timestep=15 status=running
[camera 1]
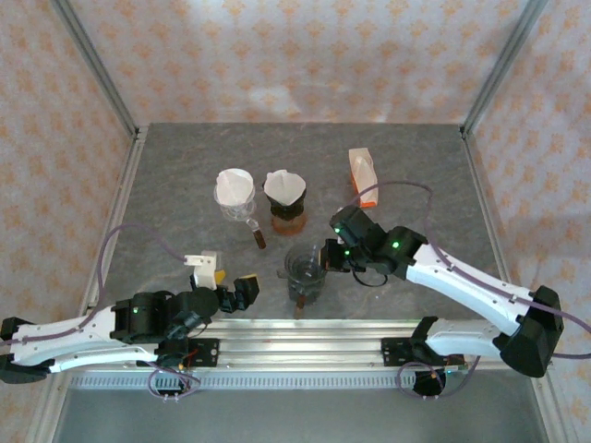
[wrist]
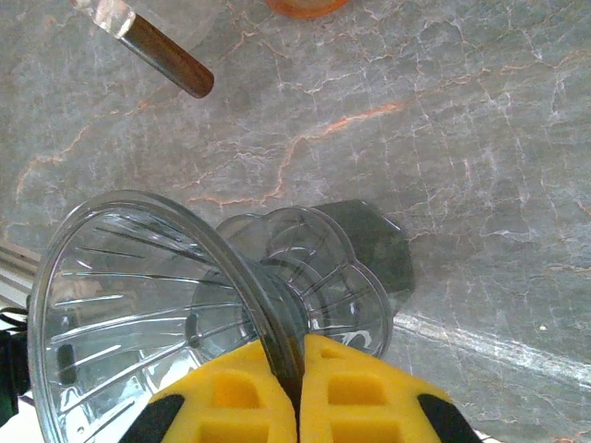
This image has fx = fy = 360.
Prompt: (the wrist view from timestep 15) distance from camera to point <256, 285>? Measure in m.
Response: About 0.079 m.

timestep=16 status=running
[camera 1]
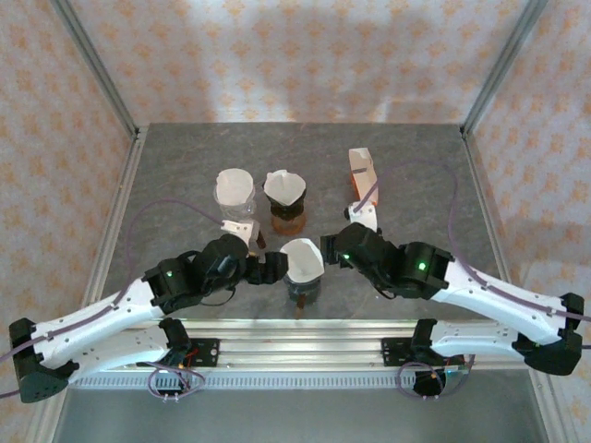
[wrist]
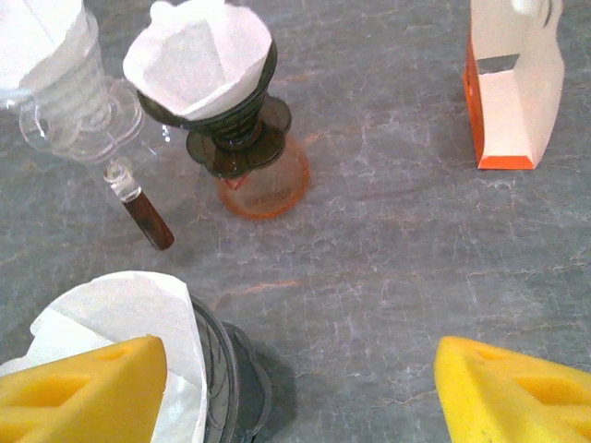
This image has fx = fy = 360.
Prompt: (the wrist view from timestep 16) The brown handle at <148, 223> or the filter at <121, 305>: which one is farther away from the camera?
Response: The brown handle.

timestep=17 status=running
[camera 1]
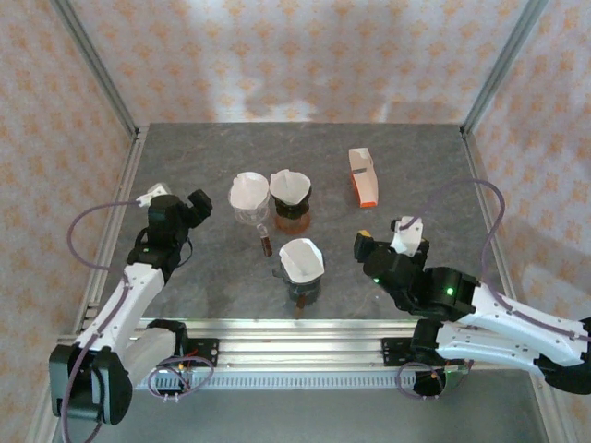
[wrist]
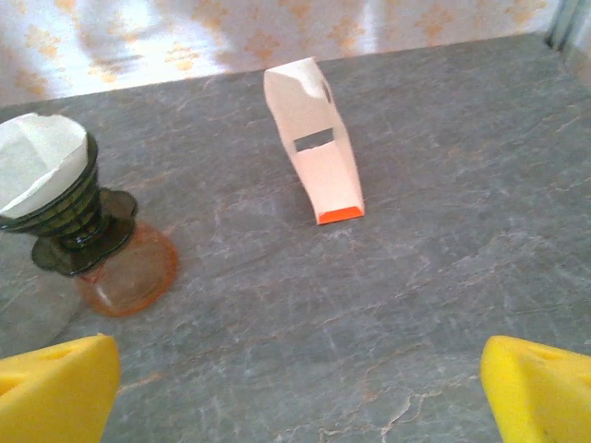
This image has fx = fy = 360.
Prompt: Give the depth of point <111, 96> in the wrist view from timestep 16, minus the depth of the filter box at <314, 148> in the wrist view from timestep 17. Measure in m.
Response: -0.169 m.

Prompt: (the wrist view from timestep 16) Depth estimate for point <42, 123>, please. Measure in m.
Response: About 0.268 m.

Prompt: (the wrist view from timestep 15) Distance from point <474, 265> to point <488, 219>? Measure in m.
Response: About 0.028 m.

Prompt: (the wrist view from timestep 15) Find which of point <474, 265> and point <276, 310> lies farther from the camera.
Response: Point <474, 265>.

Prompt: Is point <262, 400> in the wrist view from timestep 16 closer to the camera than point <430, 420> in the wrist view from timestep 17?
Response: Yes.

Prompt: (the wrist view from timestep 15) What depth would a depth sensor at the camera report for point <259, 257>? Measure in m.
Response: About 0.274 m.

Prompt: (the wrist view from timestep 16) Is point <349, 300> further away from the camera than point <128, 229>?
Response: No.

